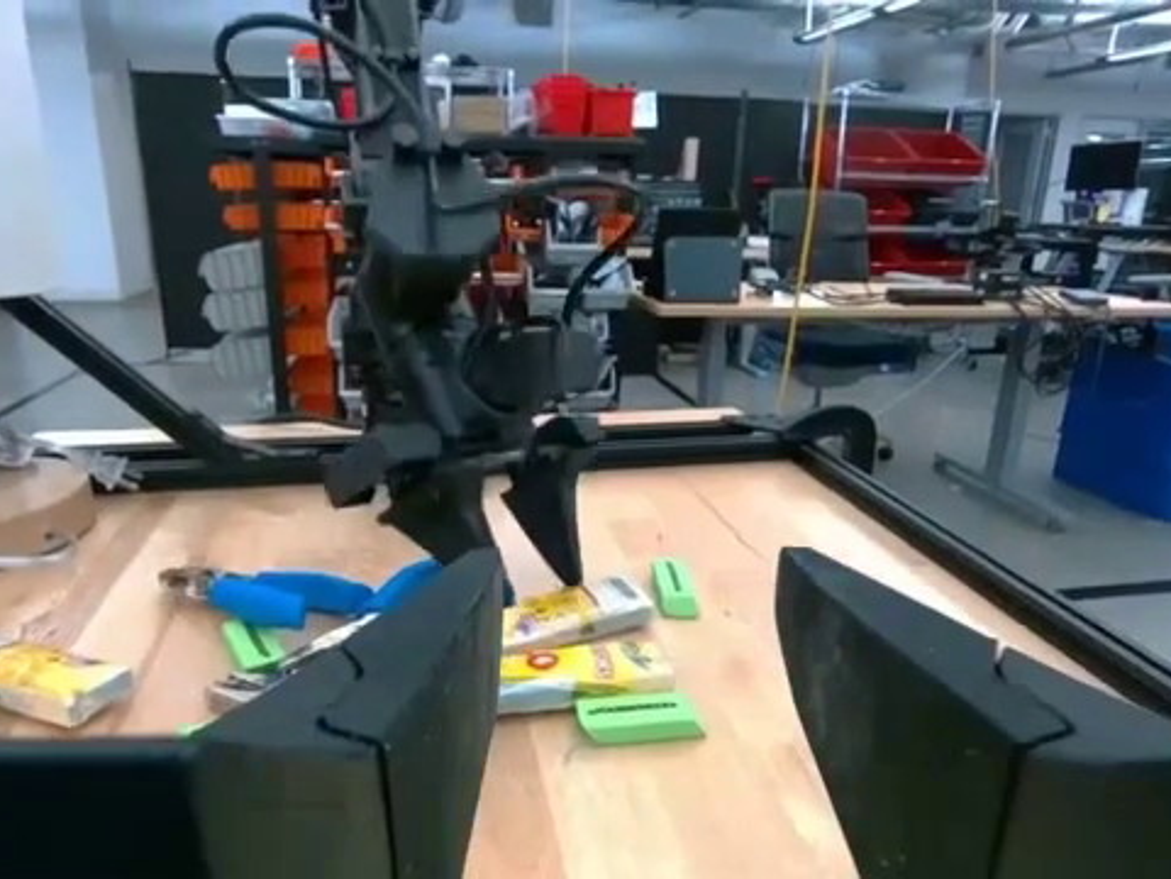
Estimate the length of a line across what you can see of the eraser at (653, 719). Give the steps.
Actual size: about 5.4 cm
Edge pixels: (579, 719), (698, 719)
Size in pixels = 698 - 579 = 119 px
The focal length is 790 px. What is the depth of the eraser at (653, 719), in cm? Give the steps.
Distance from the camera = focal length * actual size / size in pixels = 790 * 5.4 / 119 = 35.8 cm
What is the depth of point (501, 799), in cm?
32.4
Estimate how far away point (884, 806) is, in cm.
7.8
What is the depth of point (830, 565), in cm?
9.8
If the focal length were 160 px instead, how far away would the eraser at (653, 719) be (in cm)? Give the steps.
Distance from the camera = focal length * actual size / size in pixels = 160 * 5.4 / 119 = 7.3 cm
